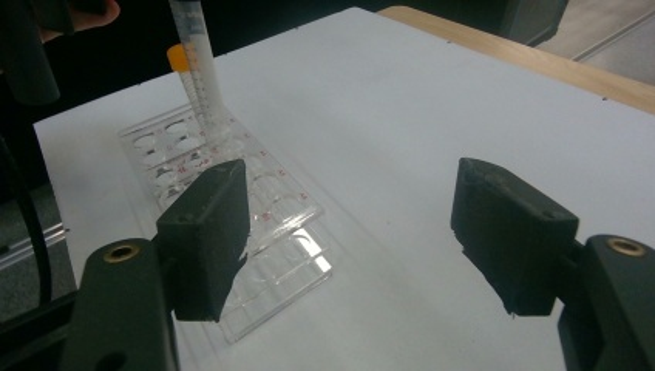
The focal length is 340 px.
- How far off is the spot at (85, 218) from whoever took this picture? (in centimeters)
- Roughly 28.4 cm.
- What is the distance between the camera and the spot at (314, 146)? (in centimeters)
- Looks like 33.1 cm.
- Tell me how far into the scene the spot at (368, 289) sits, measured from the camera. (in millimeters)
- Roughly 224 mm from the viewpoint.
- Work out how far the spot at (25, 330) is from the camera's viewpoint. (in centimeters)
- It's roughly 5.8 cm from the lens.
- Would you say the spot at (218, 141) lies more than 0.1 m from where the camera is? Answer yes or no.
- Yes.
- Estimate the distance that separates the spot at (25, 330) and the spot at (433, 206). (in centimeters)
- Just about 25.2 cm.
